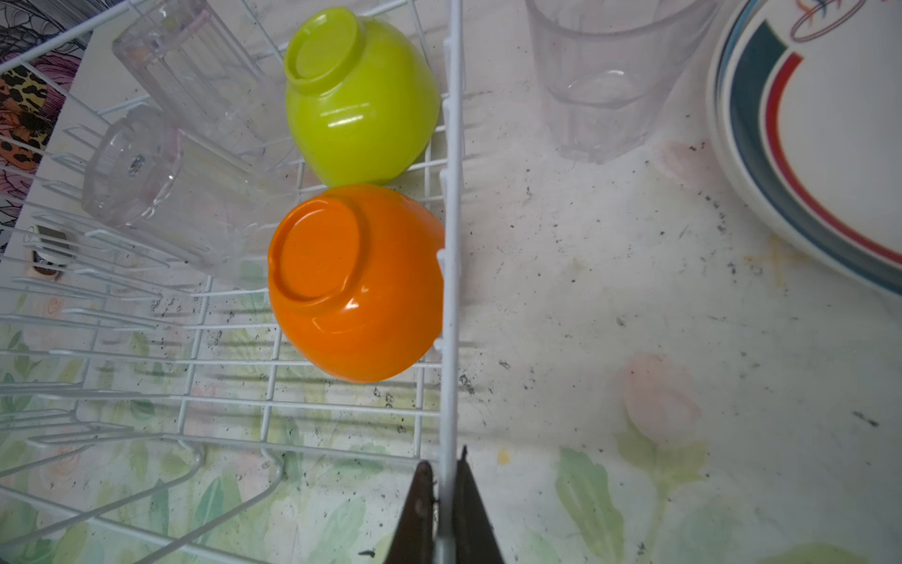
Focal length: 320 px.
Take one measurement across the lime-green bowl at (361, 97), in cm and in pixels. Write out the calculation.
Actual size ≈ 9.6 cm
Edges: (286, 99), (438, 92)
Size in the image = √((438 − 286)² + (99 − 92)²) = 152 px
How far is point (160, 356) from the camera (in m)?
0.29
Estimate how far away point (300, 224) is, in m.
0.17
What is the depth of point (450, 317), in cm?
8.9
